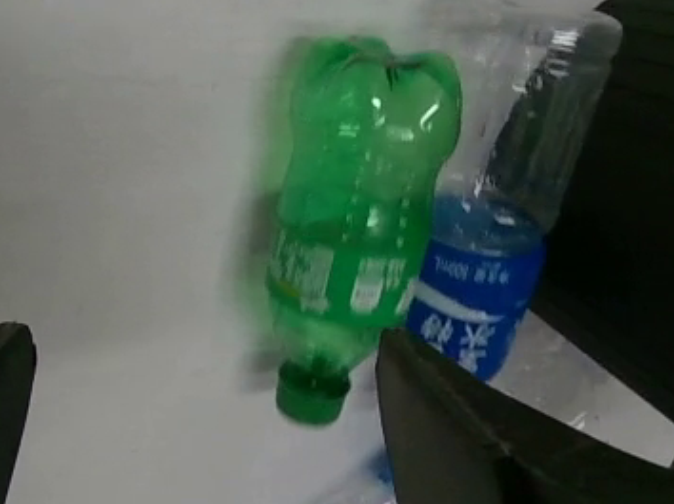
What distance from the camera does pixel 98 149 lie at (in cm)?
25.6

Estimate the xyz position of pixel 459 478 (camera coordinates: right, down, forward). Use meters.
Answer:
(0.015, 0.029, 0.098)

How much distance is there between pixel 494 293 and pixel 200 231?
0.125 m

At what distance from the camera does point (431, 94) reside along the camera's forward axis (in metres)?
0.268

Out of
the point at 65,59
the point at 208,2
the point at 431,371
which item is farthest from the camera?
the point at 208,2

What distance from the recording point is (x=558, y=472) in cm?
8.0

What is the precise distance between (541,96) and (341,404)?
15.0 centimetres

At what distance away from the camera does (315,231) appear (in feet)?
0.910

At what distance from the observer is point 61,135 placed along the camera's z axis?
24.6cm

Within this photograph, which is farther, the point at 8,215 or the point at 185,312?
the point at 185,312

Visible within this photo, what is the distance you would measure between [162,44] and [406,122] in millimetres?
89

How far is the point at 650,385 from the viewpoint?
0.335 metres

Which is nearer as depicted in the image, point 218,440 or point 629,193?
point 629,193

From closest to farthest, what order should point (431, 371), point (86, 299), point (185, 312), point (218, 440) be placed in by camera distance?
point (431, 371)
point (86, 299)
point (185, 312)
point (218, 440)

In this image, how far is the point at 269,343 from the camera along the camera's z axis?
1.147ft

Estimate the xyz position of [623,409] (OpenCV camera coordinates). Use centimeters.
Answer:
(21.5, 12.0, 60.1)

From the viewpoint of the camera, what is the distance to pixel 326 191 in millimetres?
274

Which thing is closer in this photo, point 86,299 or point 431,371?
point 431,371

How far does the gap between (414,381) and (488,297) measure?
0.693 feet

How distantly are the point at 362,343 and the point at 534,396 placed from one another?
9.84 inches

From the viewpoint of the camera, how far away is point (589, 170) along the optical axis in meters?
0.345

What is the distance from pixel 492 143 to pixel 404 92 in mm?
68

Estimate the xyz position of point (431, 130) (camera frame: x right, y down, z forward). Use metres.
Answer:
(0.032, -0.043, 0.270)
